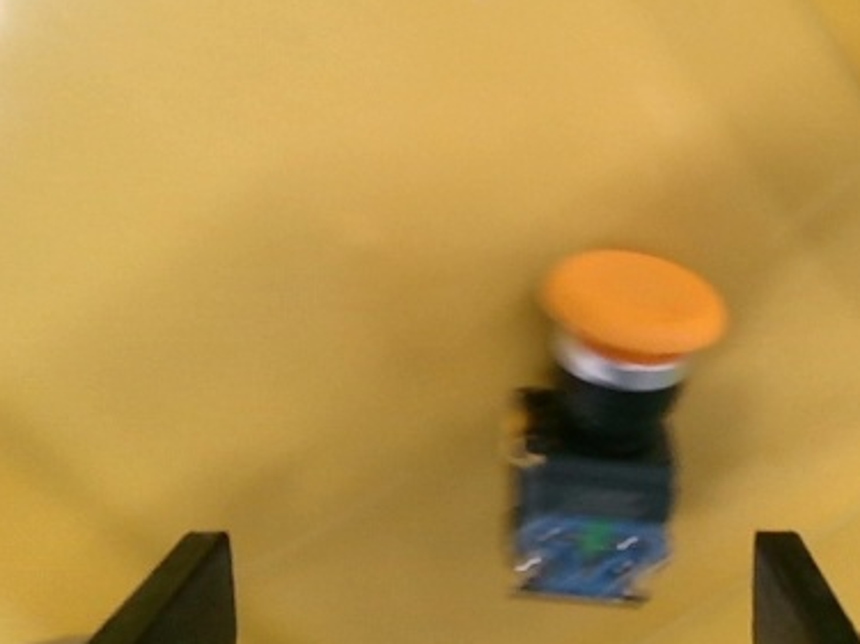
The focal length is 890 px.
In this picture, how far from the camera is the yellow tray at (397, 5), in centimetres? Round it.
It's about 19 cm away.
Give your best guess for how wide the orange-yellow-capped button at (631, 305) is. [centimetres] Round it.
I'd say 4 cm.
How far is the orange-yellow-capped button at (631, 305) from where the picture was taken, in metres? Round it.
0.19 m or so.
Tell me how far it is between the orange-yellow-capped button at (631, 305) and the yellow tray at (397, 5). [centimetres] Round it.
It comes to 8 cm.
